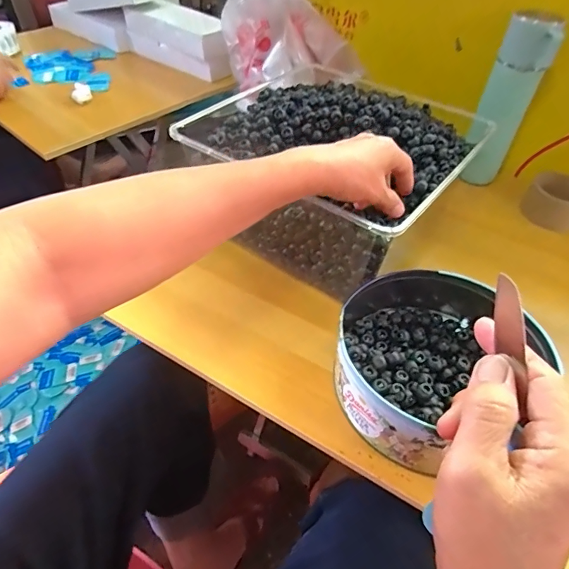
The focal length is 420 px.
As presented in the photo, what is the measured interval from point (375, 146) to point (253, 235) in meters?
0.197

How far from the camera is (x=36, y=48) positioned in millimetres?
1047

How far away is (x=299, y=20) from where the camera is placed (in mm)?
676

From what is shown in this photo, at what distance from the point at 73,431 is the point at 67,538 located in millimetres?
101

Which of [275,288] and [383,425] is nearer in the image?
[383,425]

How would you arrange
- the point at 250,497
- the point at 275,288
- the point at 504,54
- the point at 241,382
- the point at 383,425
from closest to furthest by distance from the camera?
the point at 383,425, the point at 241,382, the point at 275,288, the point at 504,54, the point at 250,497

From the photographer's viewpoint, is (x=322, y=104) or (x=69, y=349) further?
(x=69, y=349)

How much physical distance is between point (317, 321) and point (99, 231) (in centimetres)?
29.3

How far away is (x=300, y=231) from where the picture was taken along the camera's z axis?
1.525 feet

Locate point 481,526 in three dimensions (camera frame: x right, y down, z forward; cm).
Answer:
(8.5, 10.4, 18.1)

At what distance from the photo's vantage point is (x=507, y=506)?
0.179m

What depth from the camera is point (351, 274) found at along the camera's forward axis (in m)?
0.460

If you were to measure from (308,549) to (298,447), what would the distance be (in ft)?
1.833

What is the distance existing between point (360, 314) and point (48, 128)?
745mm

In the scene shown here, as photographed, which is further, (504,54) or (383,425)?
(504,54)

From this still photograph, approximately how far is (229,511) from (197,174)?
66.0 cm

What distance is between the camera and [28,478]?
0.430m

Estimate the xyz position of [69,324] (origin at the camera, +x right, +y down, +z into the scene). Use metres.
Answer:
(-0.137, 0.025, 0.269)

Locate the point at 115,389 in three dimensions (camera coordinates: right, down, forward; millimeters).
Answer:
(-192, 119, 480)

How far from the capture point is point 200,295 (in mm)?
504

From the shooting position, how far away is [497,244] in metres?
0.610

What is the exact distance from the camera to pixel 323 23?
669mm

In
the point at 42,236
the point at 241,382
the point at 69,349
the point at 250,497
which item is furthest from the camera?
the point at 69,349
